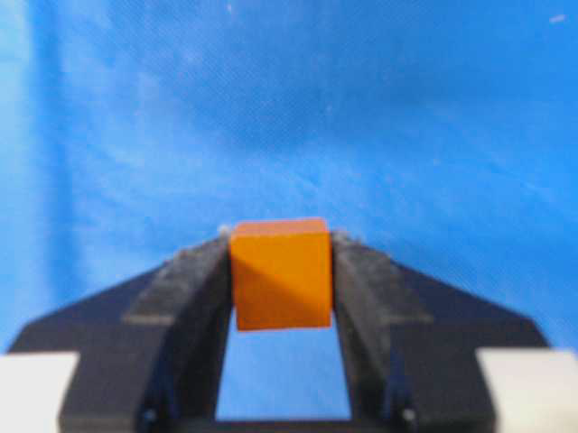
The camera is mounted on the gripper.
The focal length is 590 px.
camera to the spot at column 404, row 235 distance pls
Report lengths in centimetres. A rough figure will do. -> 23 centimetres
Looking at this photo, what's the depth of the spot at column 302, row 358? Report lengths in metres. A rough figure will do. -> 0.24 metres
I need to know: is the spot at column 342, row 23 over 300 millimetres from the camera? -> no
